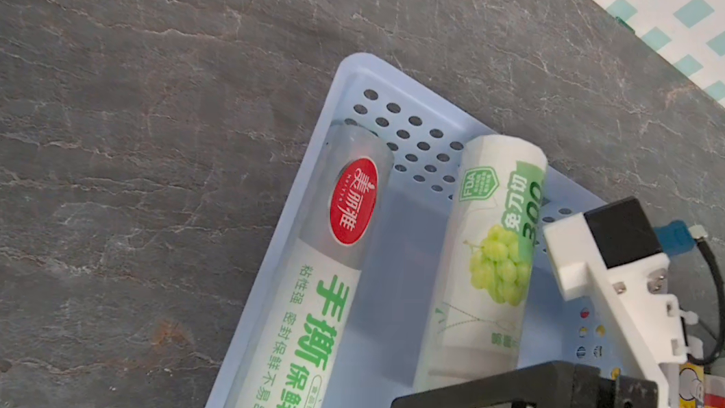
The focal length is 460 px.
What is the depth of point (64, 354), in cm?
22.5
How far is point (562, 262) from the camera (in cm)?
21.6
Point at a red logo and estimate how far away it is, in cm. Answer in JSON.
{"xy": [356, 186], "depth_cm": 26.0}
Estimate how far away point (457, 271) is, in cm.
22.3
